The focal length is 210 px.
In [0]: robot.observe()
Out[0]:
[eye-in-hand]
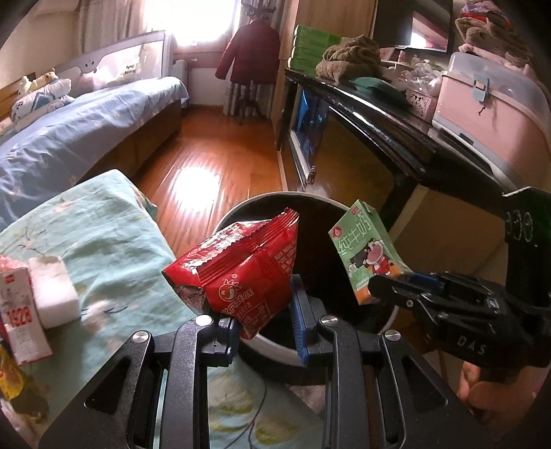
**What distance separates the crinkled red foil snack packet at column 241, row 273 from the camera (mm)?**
92 mm.

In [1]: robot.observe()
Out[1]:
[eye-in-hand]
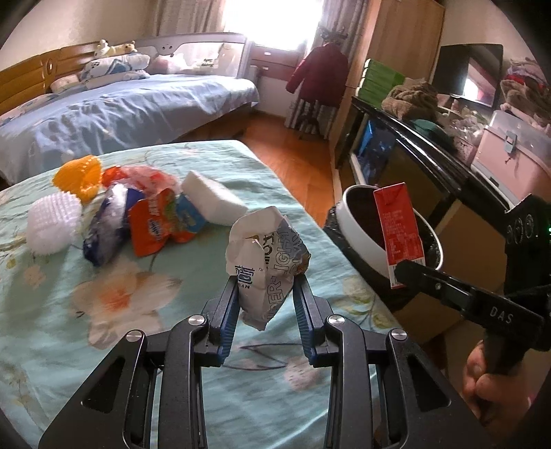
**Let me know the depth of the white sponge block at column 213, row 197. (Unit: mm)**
208 mm.

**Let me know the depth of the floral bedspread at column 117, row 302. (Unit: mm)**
148 mm.

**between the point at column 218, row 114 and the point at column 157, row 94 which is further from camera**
The point at column 218, row 114.

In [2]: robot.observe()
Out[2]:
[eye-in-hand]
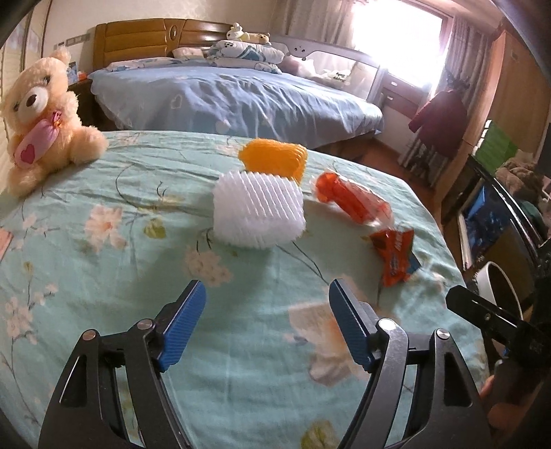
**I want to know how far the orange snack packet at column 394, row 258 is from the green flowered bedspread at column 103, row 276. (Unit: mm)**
271 mm.

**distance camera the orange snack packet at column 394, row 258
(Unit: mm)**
188 mm.

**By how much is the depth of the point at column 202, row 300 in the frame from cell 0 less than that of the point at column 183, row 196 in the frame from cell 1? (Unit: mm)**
142 mm.

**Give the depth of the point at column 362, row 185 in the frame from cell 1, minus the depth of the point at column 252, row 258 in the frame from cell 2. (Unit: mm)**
163 mm.

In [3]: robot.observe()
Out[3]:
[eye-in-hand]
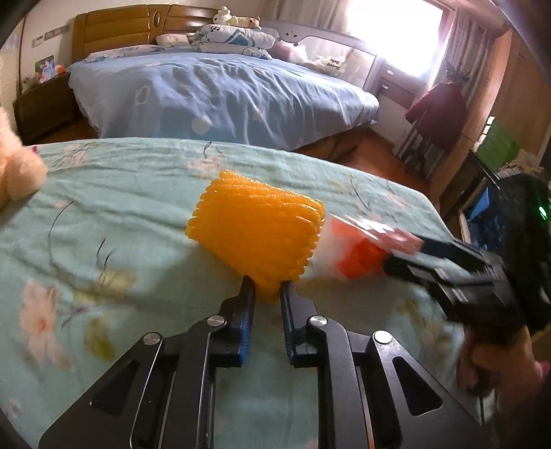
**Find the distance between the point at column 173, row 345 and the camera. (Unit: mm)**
67 mm.

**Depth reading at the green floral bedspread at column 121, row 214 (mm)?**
148 mm.

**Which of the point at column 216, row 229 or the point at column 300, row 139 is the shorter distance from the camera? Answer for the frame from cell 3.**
The point at column 216, row 229.

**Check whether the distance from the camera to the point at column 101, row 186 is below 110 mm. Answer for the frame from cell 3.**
No.

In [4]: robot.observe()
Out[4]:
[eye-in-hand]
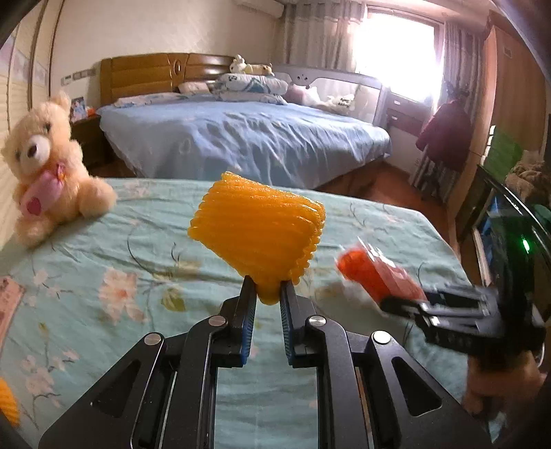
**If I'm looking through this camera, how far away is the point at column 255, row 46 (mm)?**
2282 mm.

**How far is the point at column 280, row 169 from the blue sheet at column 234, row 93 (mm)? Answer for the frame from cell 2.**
352 mm.

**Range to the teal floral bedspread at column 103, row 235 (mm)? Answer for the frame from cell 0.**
207 mm.

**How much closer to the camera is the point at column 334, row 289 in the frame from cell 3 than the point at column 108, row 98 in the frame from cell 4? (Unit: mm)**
1202 mm.

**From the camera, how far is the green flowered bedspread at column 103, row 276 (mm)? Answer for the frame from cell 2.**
135 mm.

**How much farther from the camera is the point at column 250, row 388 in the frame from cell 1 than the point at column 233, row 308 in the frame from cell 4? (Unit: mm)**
36 mm.

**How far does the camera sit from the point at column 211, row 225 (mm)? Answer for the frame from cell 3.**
120 mm.

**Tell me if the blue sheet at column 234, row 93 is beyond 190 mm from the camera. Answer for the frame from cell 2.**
Yes.

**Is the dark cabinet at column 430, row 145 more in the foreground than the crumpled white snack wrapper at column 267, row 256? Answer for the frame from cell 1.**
No.

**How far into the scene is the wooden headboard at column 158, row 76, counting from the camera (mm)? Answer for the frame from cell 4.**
1626 mm.

